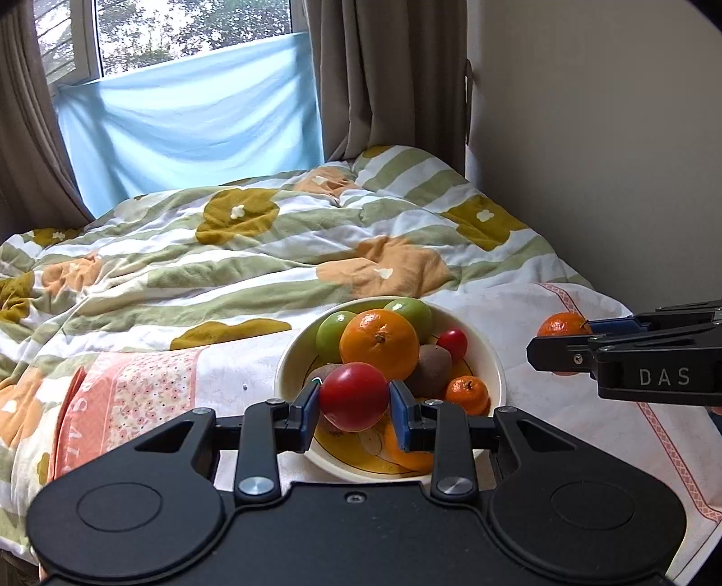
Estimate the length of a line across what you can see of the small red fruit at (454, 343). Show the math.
True size ≈ 3.0 cm
Endpoints: (444, 332), (465, 355)
Apparent size = √((465 - 444)² + (355 - 332)²) = 31 px
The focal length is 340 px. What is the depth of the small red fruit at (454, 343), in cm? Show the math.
Distance from the camera = focal length · true size / apparent size = 340 · 3.0 / 31 = 32.9 cm
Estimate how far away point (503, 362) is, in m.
0.327
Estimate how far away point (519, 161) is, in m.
1.013
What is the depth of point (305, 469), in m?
0.255
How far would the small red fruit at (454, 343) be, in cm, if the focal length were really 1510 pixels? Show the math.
Distance from the camera = focal length · true size / apparent size = 1510 · 3.0 / 31 = 146.1 cm
